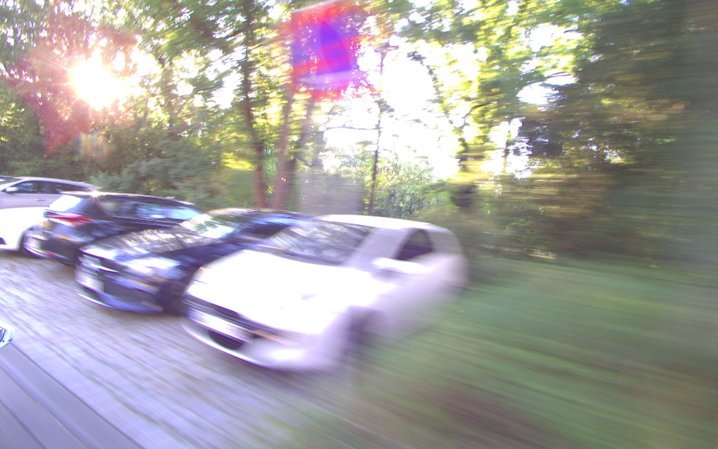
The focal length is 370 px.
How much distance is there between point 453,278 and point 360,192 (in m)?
4.27

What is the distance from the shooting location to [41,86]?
16443mm

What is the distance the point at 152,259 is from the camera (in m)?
4.40

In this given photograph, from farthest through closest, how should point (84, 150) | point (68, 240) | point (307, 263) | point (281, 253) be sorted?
point (84, 150)
point (68, 240)
point (281, 253)
point (307, 263)

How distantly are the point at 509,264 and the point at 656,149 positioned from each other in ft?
15.1

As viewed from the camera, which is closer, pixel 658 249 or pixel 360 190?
pixel 658 249

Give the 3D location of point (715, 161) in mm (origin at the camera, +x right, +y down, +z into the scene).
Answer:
(2381, -469, 2477)

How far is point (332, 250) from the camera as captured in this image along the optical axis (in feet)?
7.17

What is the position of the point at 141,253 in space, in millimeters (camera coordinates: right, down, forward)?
(-2676, 225, 4500)

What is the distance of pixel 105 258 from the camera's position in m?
4.37

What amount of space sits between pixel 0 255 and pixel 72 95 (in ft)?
43.2

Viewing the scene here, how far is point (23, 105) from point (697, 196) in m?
25.3

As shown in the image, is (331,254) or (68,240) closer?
(331,254)

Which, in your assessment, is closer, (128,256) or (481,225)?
(128,256)

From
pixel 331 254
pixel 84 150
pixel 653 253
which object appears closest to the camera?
pixel 331 254

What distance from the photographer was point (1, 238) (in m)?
7.04

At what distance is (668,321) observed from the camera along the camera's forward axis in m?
1.53

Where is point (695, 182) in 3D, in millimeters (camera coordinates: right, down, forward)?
(2152, -321, 2373)

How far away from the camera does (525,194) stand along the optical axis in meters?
5.46

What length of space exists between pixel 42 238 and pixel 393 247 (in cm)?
604

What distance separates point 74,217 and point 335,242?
19.3 feet

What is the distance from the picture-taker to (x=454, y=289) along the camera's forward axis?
5.59m

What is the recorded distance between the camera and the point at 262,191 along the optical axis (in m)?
11.3
